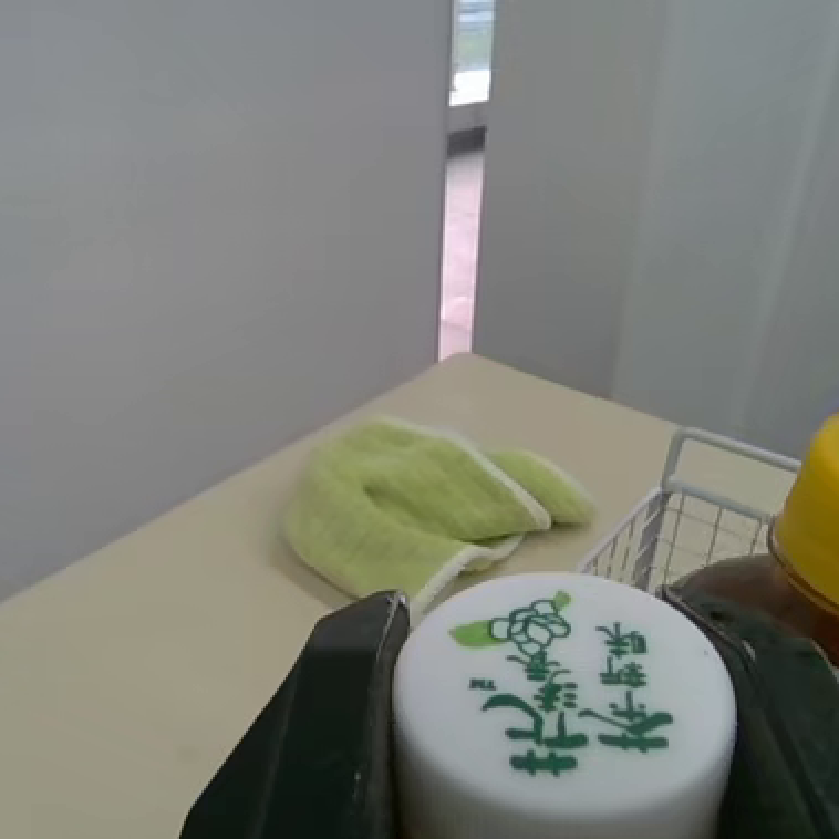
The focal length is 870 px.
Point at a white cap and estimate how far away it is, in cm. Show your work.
Location: (567, 707)
Edges: (397, 760), (729, 760)
Size in pixels = 729 − 397 = 332 px
Actual size ≈ 2.7 cm
Distance from the camera = focal length × actual size ÷ size in pixels = 870 × 2.7 ÷ 332 = 7.1 cm
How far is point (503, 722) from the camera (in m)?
0.073
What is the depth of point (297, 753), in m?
0.067
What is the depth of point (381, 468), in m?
0.582
